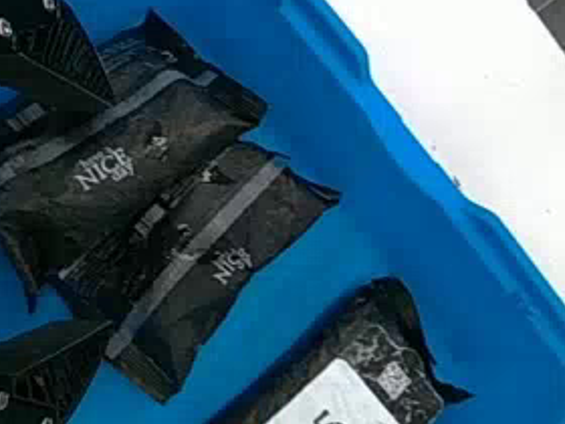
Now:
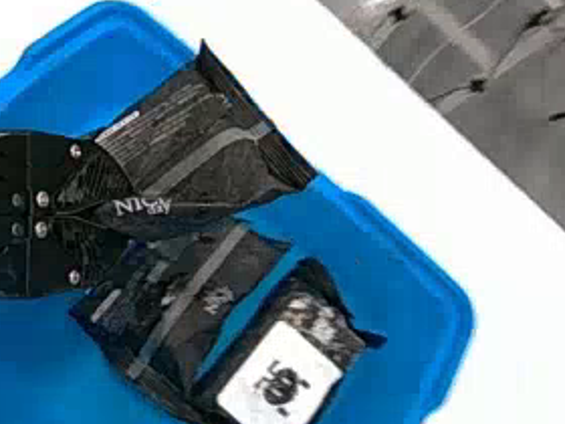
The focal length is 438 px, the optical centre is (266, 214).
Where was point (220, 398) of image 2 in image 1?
out of view
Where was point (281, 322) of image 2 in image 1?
[340, 360]
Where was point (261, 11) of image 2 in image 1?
out of view
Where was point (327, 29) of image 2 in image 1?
out of view
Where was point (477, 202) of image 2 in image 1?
out of view
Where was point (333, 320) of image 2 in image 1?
[410, 366]
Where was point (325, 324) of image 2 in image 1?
[399, 371]
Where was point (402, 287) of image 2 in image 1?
[513, 339]
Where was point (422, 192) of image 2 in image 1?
[547, 194]
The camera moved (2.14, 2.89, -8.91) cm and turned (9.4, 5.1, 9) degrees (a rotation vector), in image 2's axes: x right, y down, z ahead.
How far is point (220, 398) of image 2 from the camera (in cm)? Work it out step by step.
In image 1: out of view, so can't triangulate
Estimated depth ≈ 27.3 cm
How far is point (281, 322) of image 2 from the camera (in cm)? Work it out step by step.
In image 1: (340, 360)
Lens distortion: small
With the camera's turn undone = (340, 360) rotated by (-9.4, -5.1, -9) degrees = (333, 431)
Disparity in y = 431 − 322 = 109 px
Pixels from centre = 431 − 214 = 217 px
Depth = (focal length × move down − pixels from centre × move ahead) / disparity = (438 × 2.89 − 217 × (-8.91)) / 109 = (1265.82 − (-1933.47)) / 109 = 3199.29 / 109 = 29.4 cm
